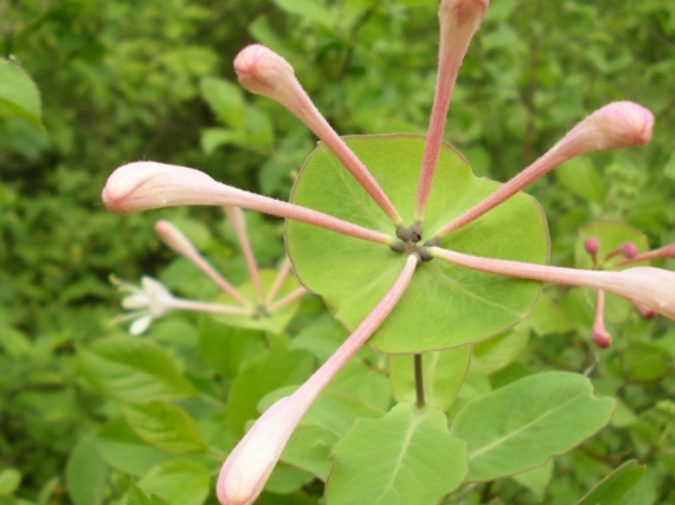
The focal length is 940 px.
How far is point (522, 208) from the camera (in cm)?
15.2
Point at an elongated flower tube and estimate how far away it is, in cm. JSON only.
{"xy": [628, 285], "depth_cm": 13.6}
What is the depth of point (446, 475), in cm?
14.5
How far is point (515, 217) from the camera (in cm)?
15.3
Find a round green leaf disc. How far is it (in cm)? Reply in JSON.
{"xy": [434, 282], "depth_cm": 15.1}
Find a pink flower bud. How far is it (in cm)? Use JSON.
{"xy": [611, 128], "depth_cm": 13.4}
